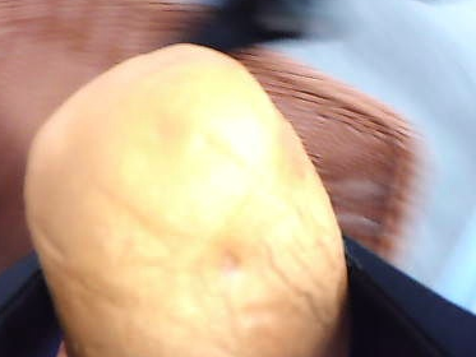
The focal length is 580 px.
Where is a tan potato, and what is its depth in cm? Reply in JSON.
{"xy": [188, 242], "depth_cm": 8.9}
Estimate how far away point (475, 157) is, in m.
0.569
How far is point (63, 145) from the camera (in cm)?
9.7
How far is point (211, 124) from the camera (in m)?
0.093
